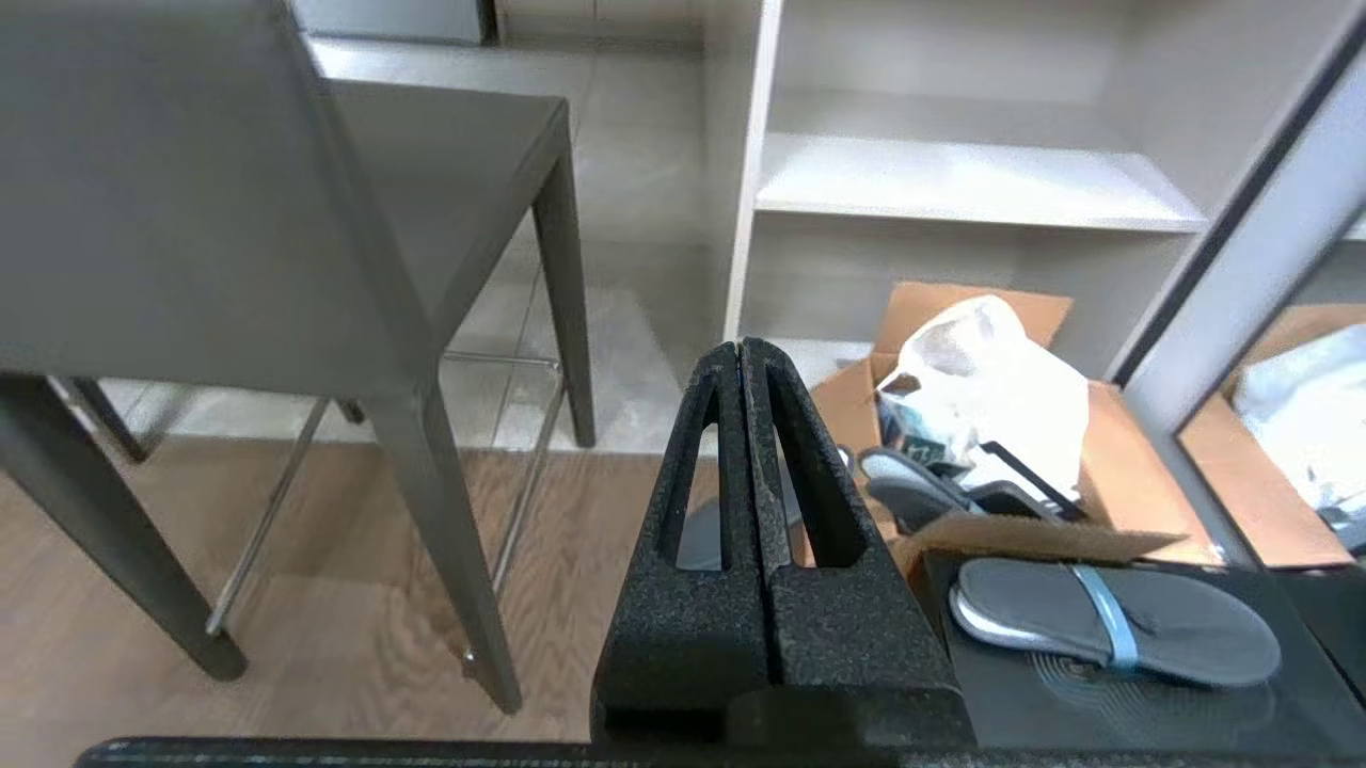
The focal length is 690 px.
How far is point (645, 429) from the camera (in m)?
1.15
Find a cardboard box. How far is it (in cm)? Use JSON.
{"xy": [1136, 505], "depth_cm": 82.7}
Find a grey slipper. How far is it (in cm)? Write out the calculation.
Pixel: (1122, 617)
Edge pixels: (957, 585), (1278, 647)
Size in the image = √((1278 - 957)² + (647 - 585)²) = 327 px
Actual size ≈ 29.6 cm
Distance = focal length · actual size / size in the image = 690 · 29.6 / 327 = 62.5 cm
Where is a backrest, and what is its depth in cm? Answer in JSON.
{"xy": [201, 265], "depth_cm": 36.2}
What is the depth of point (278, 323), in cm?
39.1
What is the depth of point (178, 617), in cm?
71.8
